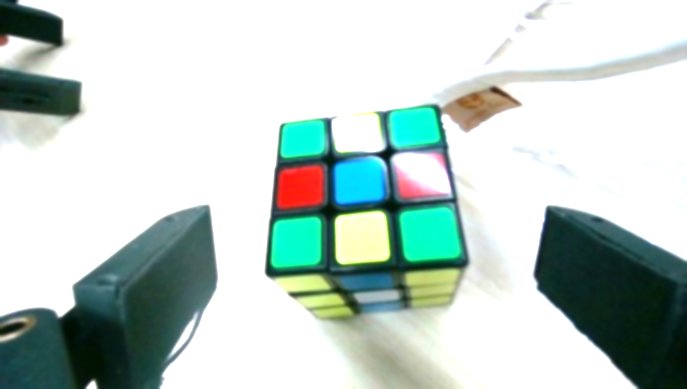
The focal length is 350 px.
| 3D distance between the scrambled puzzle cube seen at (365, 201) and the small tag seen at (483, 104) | 8.0cm |
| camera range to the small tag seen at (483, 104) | 14.8cm |
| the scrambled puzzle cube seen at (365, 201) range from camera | 10.3cm |
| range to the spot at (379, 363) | 13.3cm |
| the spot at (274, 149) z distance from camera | 19.3cm |
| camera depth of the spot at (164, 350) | 6.8cm |
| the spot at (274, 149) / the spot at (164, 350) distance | 13.7cm |
